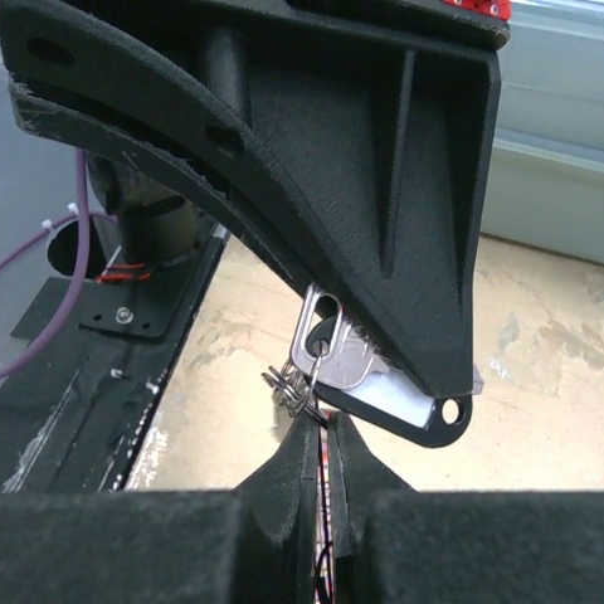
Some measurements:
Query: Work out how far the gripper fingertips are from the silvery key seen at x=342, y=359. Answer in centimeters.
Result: 2.9
